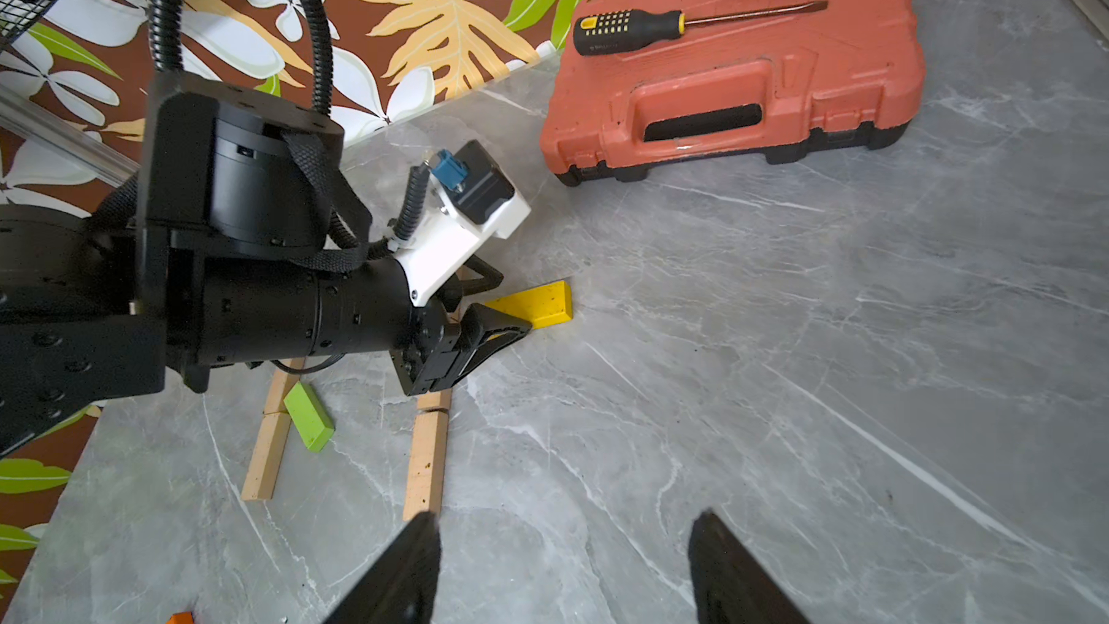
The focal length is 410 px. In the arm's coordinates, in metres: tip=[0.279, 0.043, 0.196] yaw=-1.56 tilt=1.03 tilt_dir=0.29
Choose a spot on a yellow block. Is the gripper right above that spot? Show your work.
Yellow block: at (541, 304)
Spot straight below the gripper: (694, 544)
Error right in the picture: about -0.096 m
Error up in the picture: about 0.161 m
Picture right, in the arm's axes = (cos(yaw), sin(yaw)) = (cos(-1.56), sin(-1.56)) = (0.011, -1.000)
Picture up, in the arm's axes = (-sin(yaw), cos(yaw)) = (1.000, 0.011)
Move = error right * picture right + error up * picture up = -0.096 * (0.011, -1.000) + 0.161 * (1.000, 0.011) = (0.160, 0.098) m
Goal = tip + move = (0.279, 0.043) + (0.160, 0.098) = (0.439, 0.141) m
Distance to move = sqrt(0.160^2 + 0.098^2) = 0.188 m
Lined up (within 0.02 m)? 0.188 >= 0.02, so no
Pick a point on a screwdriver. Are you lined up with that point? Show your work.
Screwdriver: at (627, 30)
Spot straight below the gripper: (694, 544)
Error right in the picture: about 0.009 m (as if seen from straight overhead; perspective puts the point's pixel left of the landing spot)
Error up in the picture: about 0.343 m
Picture right, in the arm's axes = (cos(yaw), sin(yaw)) = (cos(-1.56), sin(-1.56)) = (0.011, -1.000)
Picture up, in the arm's axes = (-sin(yaw), cos(yaw)) = (1.000, 0.011)
Move = error right * picture right + error up * picture up = 0.009 * (0.011, -1.000) + 0.343 * (1.000, 0.011) = (0.343, -0.005) m
Goal = tip + move = (0.279, 0.043) + (0.343, -0.005) = (0.622, 0.038) m
Distance to move = sqrt(0.343^2 + (-0.005)^2) = 0.343 m
Lined up (within 0.02 m)? 0.343 >= 0.02, so no
